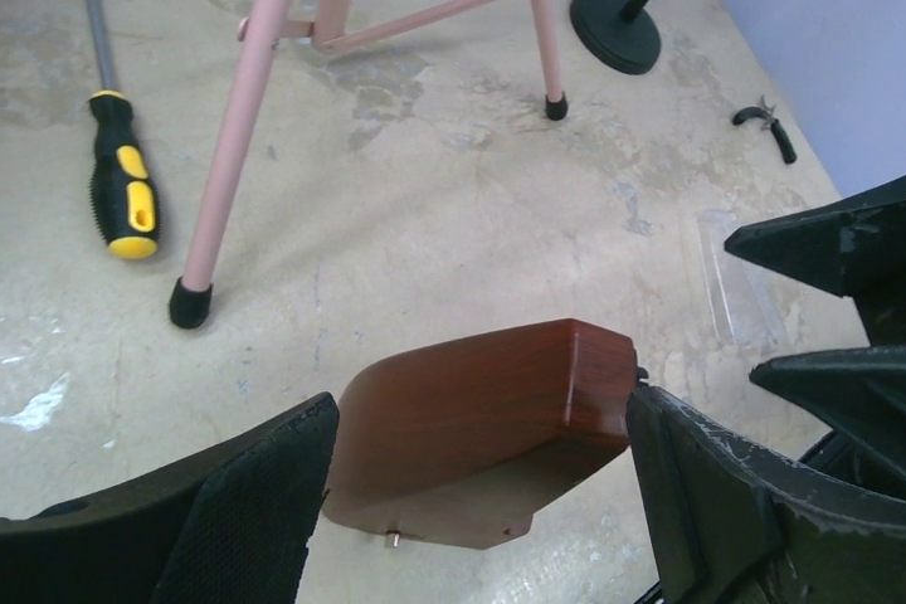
- How far is the fingertip position from the screwdriver at (123, 194)? Answer in a sentence.
- The straight-line distance between the gripper tips and the screwdriver at (123, 194) is 25.2 centimetres.
